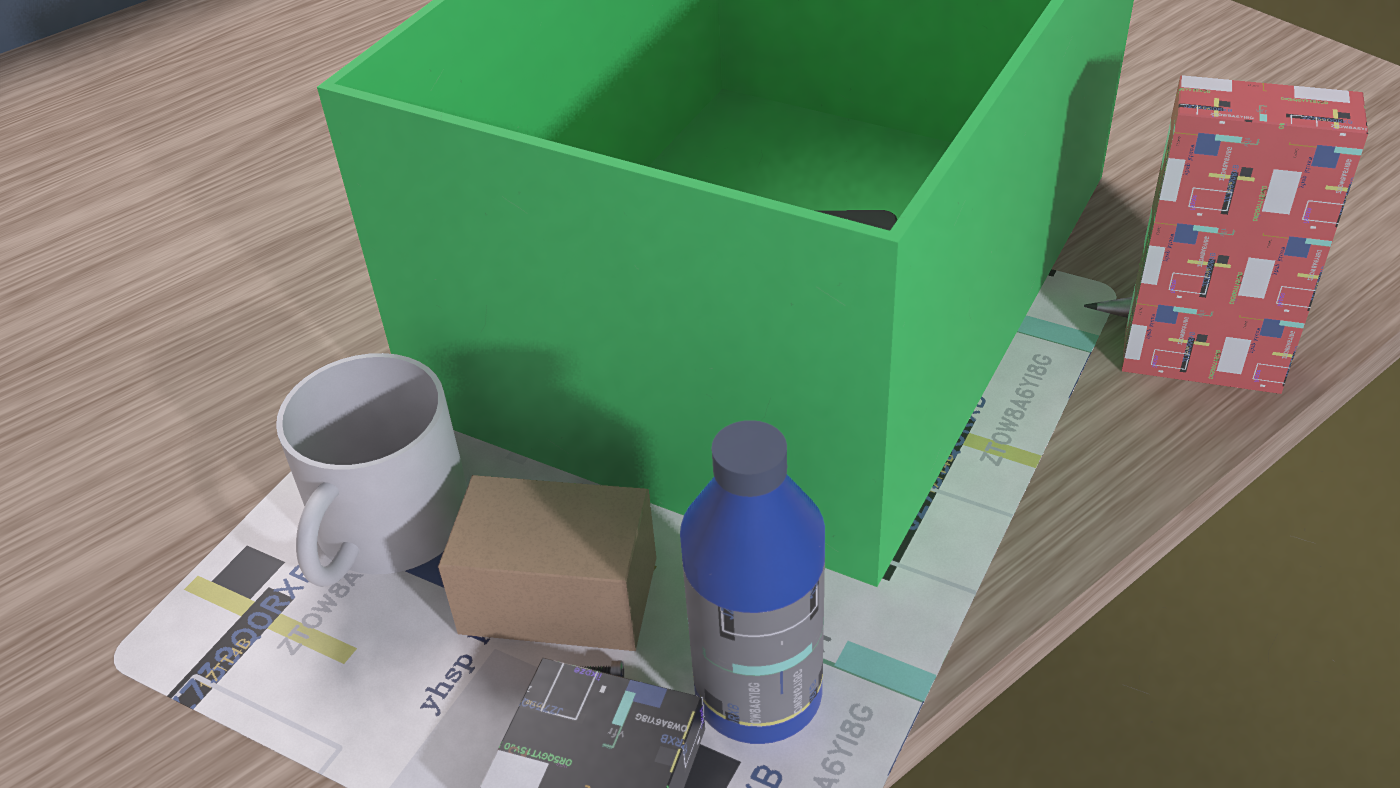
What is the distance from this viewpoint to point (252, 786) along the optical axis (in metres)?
0.632

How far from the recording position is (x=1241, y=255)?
72.7 cm

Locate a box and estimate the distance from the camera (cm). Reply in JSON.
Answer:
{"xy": [550, 562], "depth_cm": 64.8}

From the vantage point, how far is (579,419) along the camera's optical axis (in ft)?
2.389

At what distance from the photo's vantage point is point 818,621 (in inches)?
23.49

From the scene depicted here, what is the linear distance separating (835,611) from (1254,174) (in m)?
0.308

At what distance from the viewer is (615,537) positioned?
657 mm

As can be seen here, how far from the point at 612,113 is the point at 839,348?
372mm

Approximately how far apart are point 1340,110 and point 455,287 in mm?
454

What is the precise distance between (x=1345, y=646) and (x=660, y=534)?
1227 mm

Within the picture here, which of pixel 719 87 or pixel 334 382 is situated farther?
pixel 719 87

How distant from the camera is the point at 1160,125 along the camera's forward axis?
989mm

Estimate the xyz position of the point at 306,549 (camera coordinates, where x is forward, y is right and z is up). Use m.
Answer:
(0.658, -0.190, -0.075)

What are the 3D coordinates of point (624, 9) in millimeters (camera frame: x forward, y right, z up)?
(883, -49, 249)

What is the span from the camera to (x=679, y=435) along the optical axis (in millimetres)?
695

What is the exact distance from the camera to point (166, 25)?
3.868 feet

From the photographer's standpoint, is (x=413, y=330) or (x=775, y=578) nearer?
(x=775, y=578)

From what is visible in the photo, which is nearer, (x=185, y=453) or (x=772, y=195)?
(x=185, y=453)
